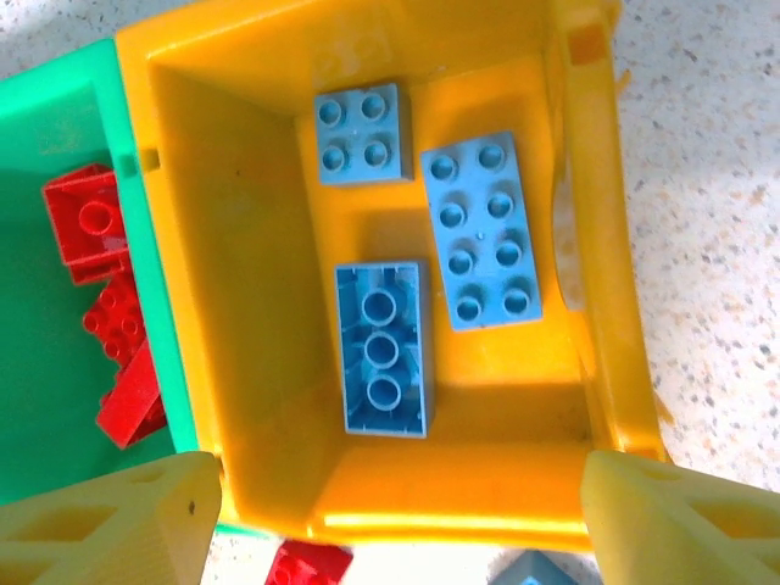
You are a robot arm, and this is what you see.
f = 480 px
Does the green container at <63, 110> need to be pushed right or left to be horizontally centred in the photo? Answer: right
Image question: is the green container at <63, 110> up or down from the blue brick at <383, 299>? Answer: up
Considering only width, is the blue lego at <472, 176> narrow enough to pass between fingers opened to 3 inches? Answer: Yes
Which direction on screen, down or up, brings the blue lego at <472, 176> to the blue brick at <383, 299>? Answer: down
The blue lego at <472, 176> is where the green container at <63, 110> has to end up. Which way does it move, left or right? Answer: right
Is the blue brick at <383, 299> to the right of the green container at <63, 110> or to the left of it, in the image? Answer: right
